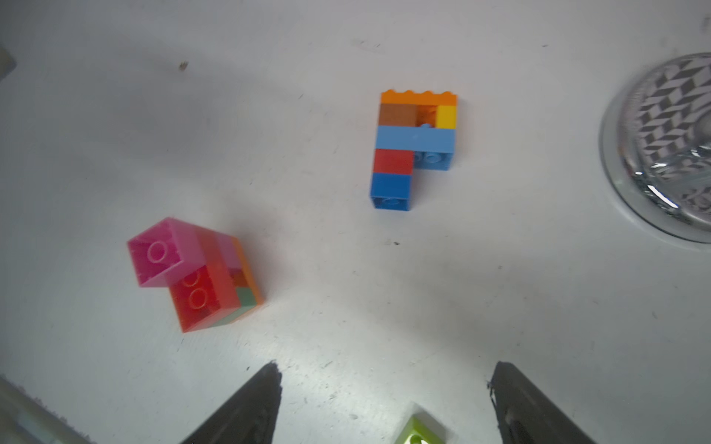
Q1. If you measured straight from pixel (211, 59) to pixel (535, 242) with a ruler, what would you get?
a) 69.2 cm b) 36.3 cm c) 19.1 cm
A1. b

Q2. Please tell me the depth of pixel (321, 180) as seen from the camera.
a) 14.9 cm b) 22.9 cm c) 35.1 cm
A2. b

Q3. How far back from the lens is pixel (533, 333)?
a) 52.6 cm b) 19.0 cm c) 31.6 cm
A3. b

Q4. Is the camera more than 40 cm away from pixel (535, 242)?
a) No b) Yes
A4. a

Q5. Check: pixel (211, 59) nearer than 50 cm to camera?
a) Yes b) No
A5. a

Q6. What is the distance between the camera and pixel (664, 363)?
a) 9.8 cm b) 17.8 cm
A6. b

